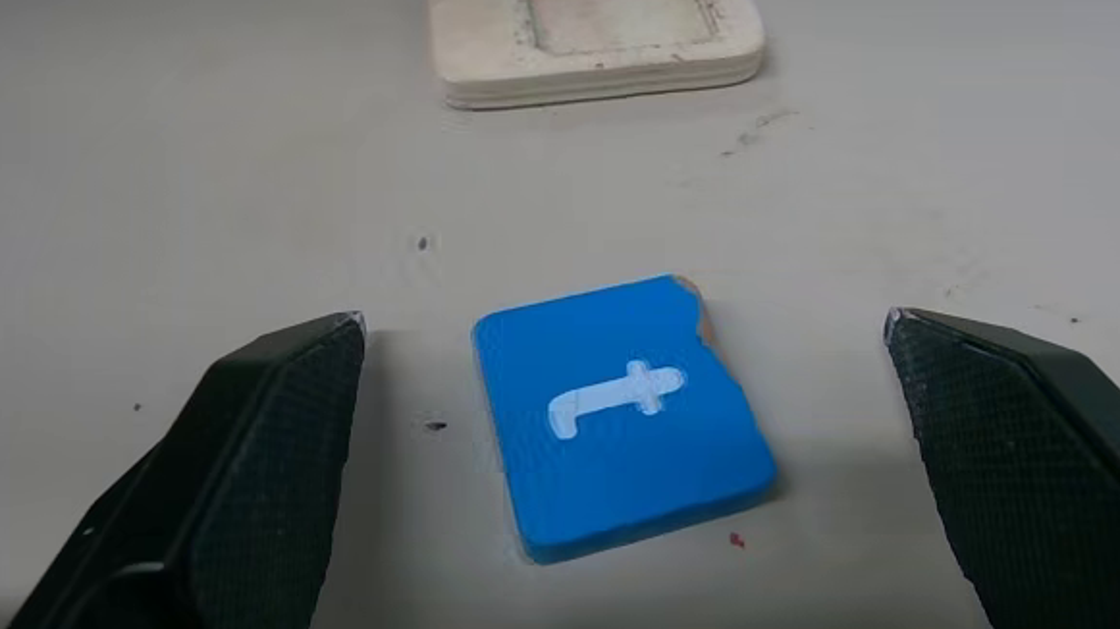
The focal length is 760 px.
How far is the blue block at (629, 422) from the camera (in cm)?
9.2
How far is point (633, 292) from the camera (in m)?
0.100
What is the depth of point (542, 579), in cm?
8.7
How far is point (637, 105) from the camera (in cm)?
13.1
